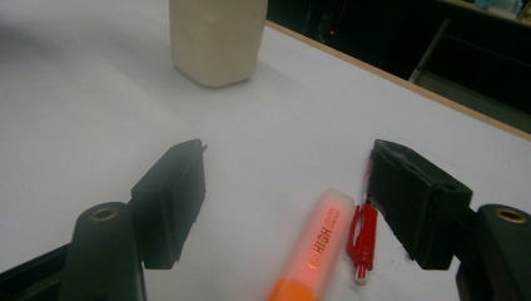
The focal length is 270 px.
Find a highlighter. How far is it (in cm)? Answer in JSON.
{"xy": [301, 285], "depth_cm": 13.5}
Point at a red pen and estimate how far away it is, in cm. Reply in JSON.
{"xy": [360, 246], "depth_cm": 16.6}
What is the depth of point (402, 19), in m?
1.442
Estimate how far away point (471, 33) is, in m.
1.292
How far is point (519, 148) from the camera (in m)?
0.326
